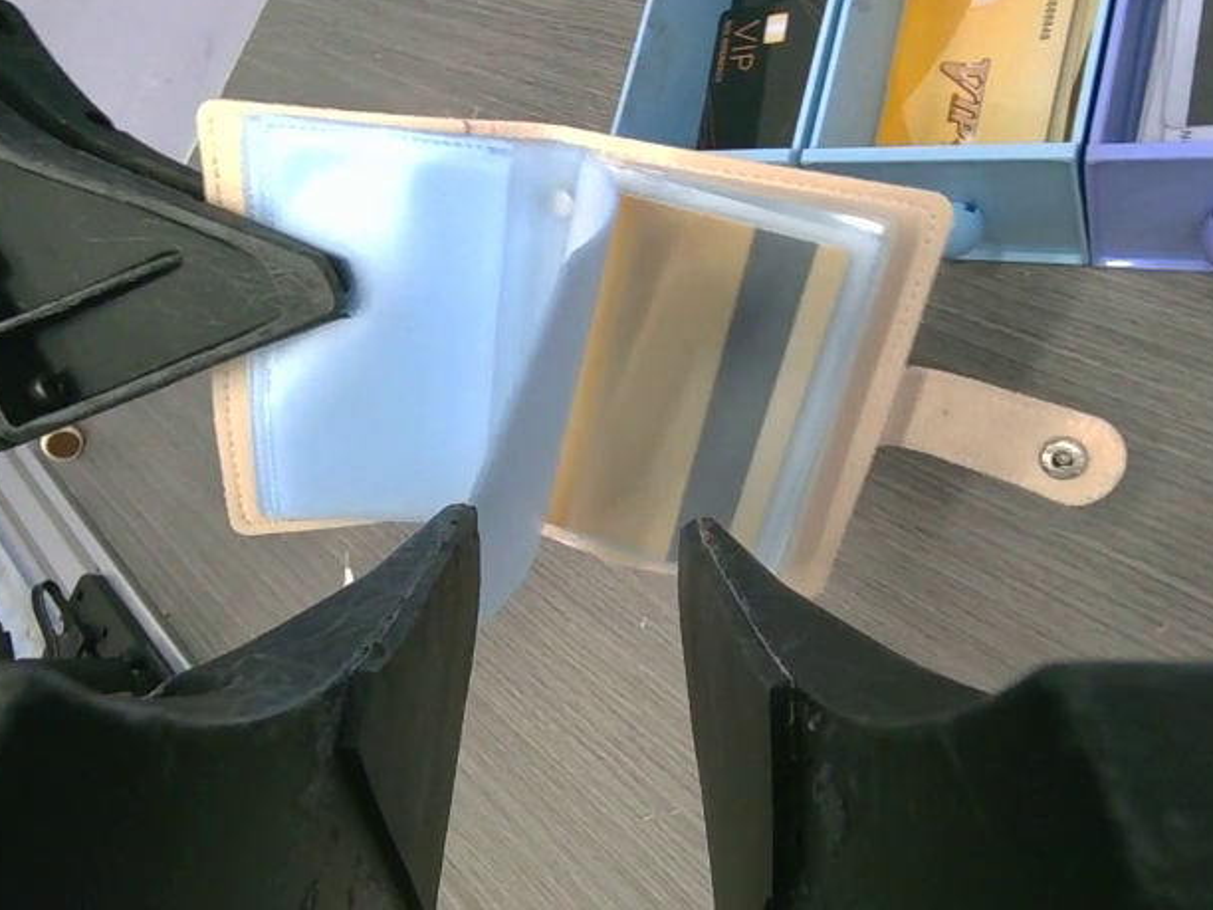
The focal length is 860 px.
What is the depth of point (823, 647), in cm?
8.7
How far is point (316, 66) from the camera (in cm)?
53.0
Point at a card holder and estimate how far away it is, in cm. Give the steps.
Position in the image: (615, 385)
Edges: (640, 567), (673, 148)
Size in the image = sqrt((673 - 640)^2 + (567 - 148)^2) = 420 px
Physical size: about 9.7 cm
Depth = focal length * physical size / size in the image = 860 * 9.7 / 420 = 19.9 cm
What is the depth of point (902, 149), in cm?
24.0
